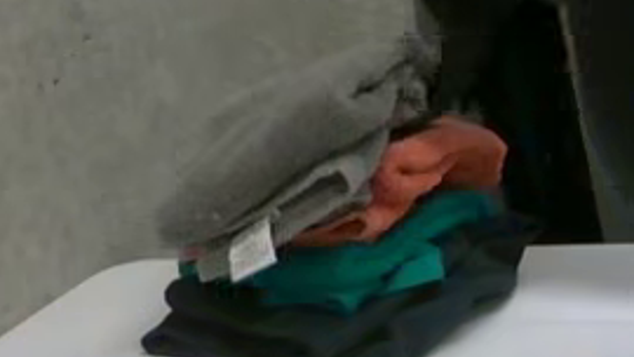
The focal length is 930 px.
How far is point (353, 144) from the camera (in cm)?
57.1
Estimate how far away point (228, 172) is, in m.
0.622
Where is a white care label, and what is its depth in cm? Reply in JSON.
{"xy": [250, 254], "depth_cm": 61.6}
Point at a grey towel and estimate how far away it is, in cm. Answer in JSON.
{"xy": [289, 153], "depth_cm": 58.3}
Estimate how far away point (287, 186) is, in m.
0.595
